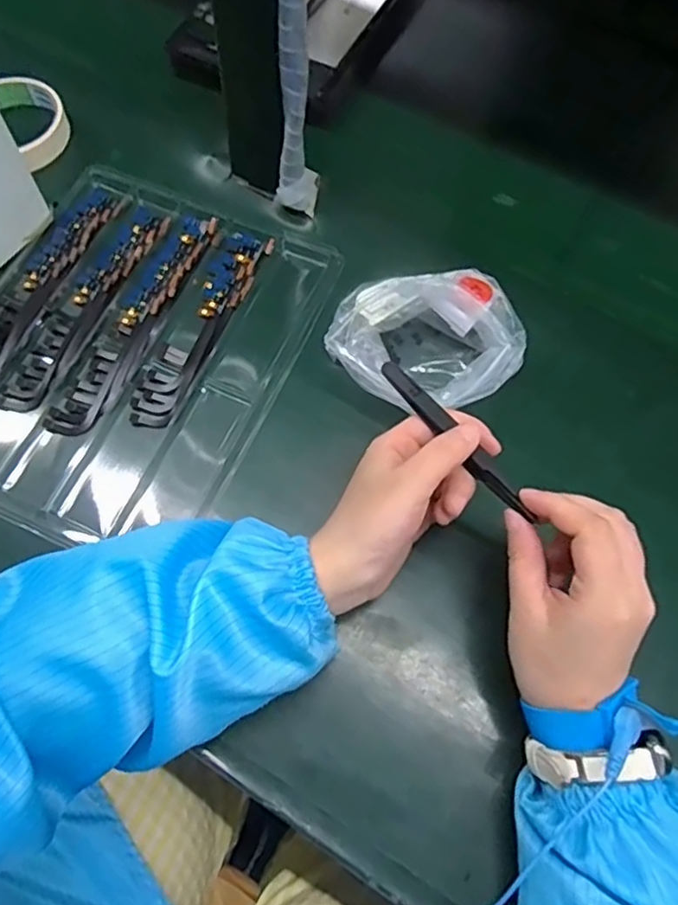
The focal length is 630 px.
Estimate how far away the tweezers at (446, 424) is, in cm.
33.8
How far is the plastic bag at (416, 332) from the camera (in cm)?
41.7
